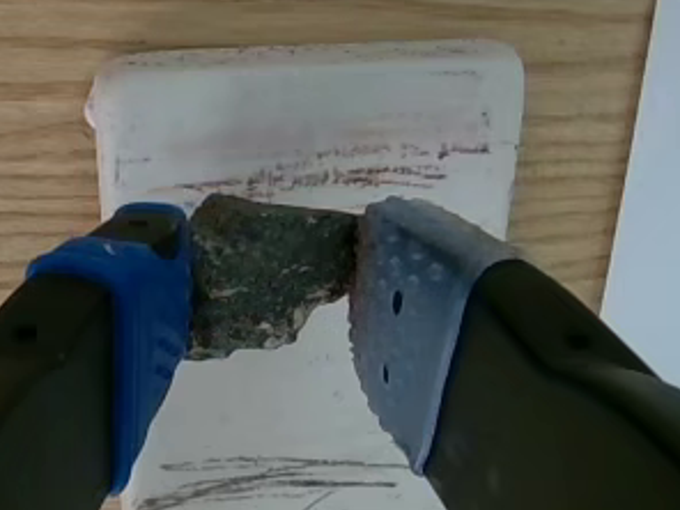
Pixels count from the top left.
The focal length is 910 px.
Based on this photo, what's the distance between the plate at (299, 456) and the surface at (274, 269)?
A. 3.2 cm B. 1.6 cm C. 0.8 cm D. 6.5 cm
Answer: A.
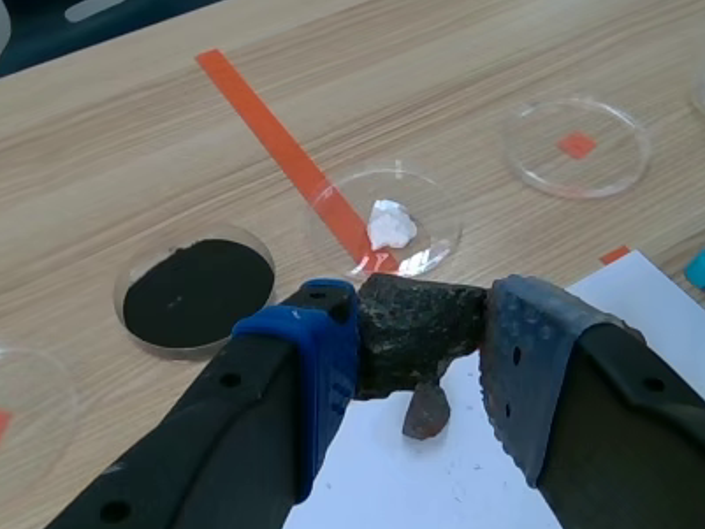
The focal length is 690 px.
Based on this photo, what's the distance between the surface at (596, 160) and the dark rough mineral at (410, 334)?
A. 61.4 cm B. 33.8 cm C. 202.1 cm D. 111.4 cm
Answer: B.
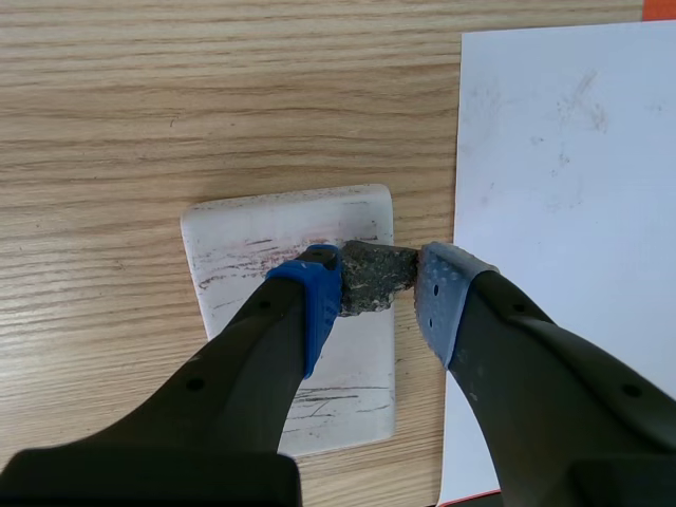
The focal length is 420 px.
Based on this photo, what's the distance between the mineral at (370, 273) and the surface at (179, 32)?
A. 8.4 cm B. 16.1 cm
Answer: A.
